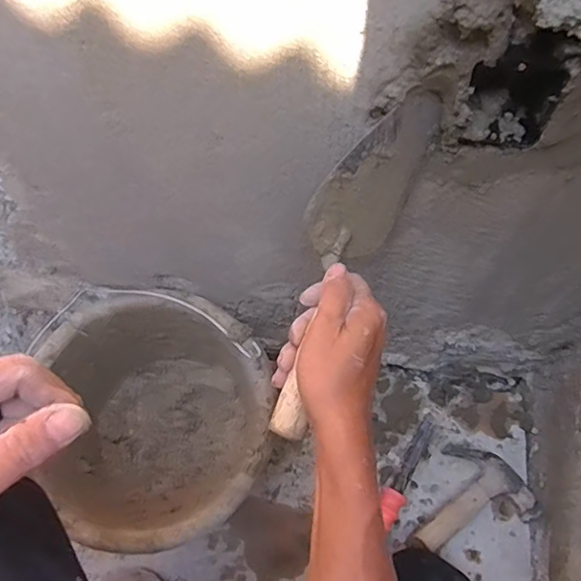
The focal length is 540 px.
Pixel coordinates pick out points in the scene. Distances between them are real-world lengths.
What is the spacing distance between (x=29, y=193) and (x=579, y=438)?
2.146 ft

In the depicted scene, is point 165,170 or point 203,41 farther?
point 165,170

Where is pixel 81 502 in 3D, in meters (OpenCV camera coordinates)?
(-0.206, 0.209, 0.538)

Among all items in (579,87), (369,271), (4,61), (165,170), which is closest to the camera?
(579,87)

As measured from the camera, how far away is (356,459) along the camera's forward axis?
1.211 ft

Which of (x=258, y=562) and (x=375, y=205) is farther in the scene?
(x=258, y=562)

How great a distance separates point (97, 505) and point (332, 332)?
1.083ft

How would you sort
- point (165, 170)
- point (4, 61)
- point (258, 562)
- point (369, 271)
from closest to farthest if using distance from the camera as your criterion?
point (4, 61) → point (165, 170) → point (369, 271) → point (258, 562)

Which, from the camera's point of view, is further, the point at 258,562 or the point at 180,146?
the point at 258,562

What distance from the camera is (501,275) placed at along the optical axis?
56.1 centimetres

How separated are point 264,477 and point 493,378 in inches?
14.05

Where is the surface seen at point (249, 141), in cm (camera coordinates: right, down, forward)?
(-3.3, -12.4, 46.1)

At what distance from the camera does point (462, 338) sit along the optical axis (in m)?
0.674

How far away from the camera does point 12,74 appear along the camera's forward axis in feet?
1.449

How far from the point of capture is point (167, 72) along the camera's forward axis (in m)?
0.418

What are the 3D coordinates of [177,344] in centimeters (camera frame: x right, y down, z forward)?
(-13.7, 6.5, 66.3)

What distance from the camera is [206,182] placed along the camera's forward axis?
0.506m

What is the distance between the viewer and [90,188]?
21.46 inches

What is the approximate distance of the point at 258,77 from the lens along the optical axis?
407 mm

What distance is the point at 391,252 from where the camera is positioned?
0.551m

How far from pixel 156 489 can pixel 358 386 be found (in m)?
0.351

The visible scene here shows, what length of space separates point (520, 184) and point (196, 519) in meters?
0.423

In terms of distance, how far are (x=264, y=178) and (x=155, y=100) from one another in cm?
10.9
